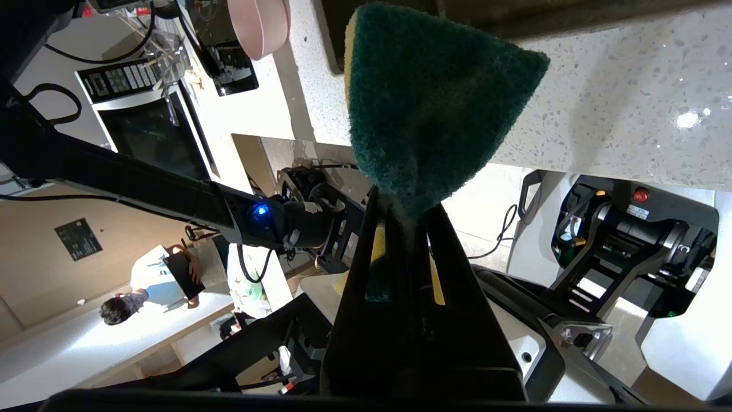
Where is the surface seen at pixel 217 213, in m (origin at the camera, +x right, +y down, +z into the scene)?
(-0.223, 0.014, 0.547)

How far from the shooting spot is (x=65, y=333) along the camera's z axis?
9.193 ft

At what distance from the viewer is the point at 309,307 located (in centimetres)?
33.6

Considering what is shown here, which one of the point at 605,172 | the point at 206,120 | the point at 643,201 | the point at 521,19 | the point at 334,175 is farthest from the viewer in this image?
the point at 334,175

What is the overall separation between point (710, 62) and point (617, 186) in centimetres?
80.6

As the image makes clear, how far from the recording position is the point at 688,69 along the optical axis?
202 millimetres

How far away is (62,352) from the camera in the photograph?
2656mm

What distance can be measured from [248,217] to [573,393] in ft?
1.57

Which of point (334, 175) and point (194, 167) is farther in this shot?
point (334, 175)

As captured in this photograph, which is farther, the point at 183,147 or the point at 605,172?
the point at 183,147

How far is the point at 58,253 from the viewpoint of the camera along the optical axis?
8.899 ft

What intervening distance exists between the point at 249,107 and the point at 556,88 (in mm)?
721

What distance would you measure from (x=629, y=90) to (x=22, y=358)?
374.2 centimetres

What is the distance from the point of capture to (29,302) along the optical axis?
2.70 meters

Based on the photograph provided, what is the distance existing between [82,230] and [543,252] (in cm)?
315.4

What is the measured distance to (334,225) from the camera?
0.68 m

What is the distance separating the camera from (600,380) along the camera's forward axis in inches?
14.65

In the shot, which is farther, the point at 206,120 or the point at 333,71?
the point at 206,120

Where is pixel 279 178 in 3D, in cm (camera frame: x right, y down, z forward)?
(-68.5, -20.4, 287.1)

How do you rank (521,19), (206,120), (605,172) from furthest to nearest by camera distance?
(206,120), (521,19), (605,172)

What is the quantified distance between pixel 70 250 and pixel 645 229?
3466 mm

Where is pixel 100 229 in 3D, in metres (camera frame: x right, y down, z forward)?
(-2.067, 0.194, 2.828)

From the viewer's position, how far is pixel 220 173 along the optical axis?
139.2 cm
